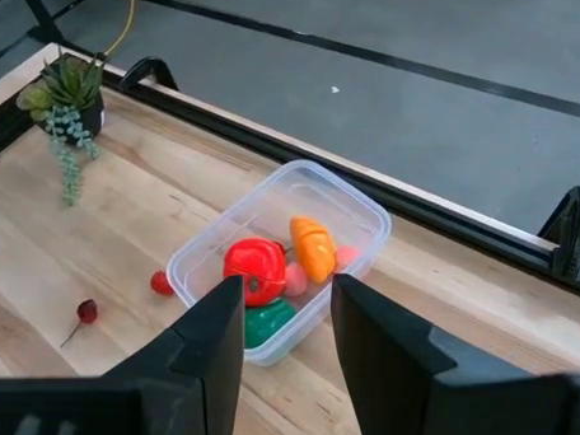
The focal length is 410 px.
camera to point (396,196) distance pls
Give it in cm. 45.0 centimeters
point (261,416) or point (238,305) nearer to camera Point (238,305)
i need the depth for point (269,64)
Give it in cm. 221.0 centimeters
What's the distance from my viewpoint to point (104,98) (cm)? 64.7 centimeters
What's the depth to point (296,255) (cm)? 40.7 centimeters
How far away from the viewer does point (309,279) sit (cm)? 39.8 centimeters
